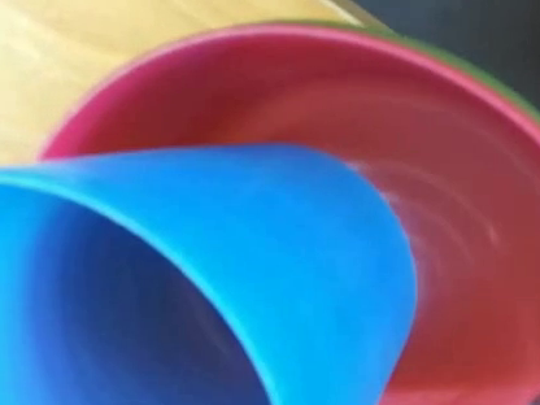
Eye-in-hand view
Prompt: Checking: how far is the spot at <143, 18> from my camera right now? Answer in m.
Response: Somewhere near 0.303 m.

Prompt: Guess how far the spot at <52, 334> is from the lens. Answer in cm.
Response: Looks like 18.4 cm.

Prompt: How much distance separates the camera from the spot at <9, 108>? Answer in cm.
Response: The camera is 31.9 cm from the spot at <9, 108>.

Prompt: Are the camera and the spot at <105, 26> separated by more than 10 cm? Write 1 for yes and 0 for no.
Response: 1

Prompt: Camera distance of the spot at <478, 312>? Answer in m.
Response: 0.202 m or so.

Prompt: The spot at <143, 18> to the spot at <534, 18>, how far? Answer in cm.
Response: The distance is about 28.3 cm.

